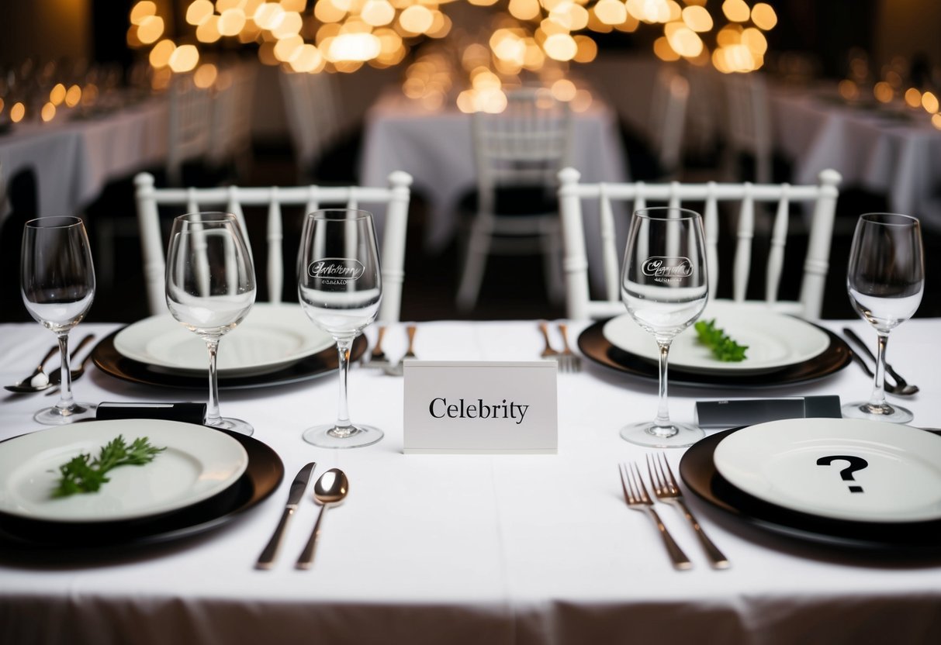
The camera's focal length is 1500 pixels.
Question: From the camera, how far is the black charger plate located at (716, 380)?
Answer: 5.3ft

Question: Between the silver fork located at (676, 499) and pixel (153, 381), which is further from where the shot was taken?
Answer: pixel (153, 381)

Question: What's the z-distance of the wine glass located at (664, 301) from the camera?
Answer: 4.7ft

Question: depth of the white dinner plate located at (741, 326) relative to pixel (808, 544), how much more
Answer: 1.7ft

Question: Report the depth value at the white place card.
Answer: 4.8ft

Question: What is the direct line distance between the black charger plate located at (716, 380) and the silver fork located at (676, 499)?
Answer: 1.0ft

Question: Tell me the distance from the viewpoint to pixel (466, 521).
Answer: 4.4ft

